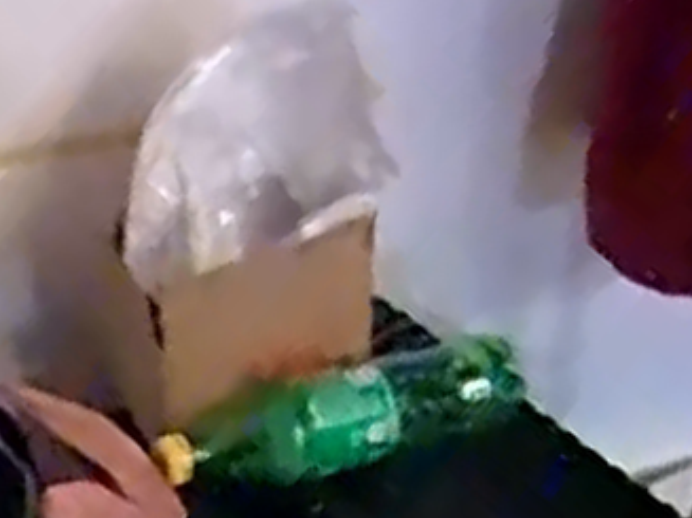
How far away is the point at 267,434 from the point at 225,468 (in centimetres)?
2.9

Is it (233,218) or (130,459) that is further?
(233,218)

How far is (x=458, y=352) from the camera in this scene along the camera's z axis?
3.126ft

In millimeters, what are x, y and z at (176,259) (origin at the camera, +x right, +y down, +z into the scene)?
(-90, 0, 855)

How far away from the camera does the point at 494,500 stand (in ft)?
2.874

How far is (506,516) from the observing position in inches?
34.46

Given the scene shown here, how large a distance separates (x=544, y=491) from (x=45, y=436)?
0.921ft

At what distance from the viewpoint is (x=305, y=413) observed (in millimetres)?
867

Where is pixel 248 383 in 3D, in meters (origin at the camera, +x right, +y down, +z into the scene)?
(-0.052, 0.067, 0.864)

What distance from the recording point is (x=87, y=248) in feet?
2.873

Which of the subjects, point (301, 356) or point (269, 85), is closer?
point (269, 85)

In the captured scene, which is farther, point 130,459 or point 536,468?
point 536,468

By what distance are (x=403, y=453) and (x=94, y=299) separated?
0.622 ft

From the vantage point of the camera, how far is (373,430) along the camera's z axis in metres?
0.871

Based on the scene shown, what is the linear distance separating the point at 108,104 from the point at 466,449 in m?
0.273

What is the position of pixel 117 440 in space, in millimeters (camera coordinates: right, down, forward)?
(-111, 89, 779)

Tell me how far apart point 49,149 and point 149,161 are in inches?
2.77

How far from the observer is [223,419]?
864mm

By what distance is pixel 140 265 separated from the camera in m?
0.853

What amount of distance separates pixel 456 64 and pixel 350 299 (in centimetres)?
15.9

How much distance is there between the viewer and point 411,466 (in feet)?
2.868
